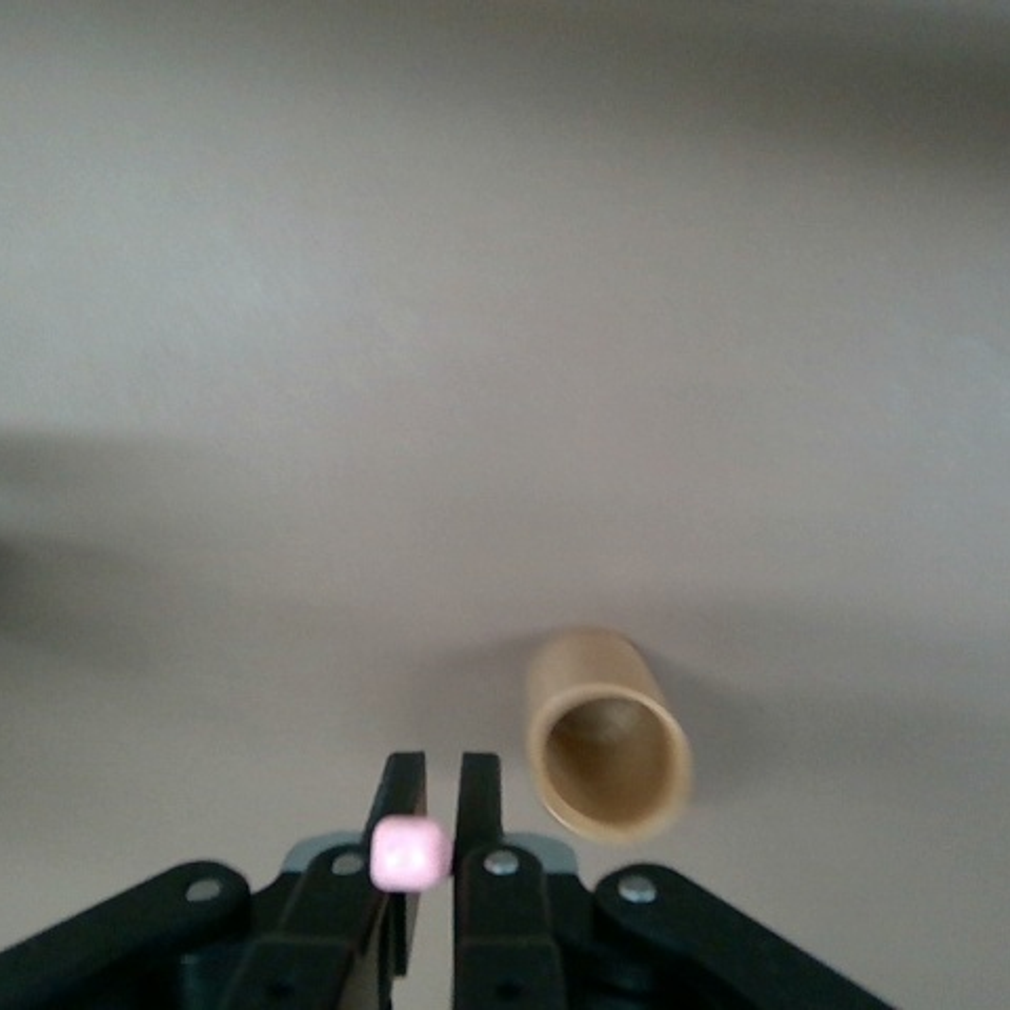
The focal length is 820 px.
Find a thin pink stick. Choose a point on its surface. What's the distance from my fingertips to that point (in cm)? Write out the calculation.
Where the fingertips would meet: pixel (448, 804), depth ≈ 16.4 cm
Thin pink stick: pixel (407, 851), depth ≈ 12.0 cm
Forward = object depth - fingertip depth = 12.0 - 16.4 = -4.4 cm
Right of the fingertips ≈ -0.3 cm
Down from the fingertips ≈ -0.9 cm
Distance = √(forward² + right² + down²) = √((-4.4)² + (-0.3)² + (-0.9)²) = 4.5 cm
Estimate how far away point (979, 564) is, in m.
0.507
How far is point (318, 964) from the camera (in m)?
0.090
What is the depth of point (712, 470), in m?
0.505
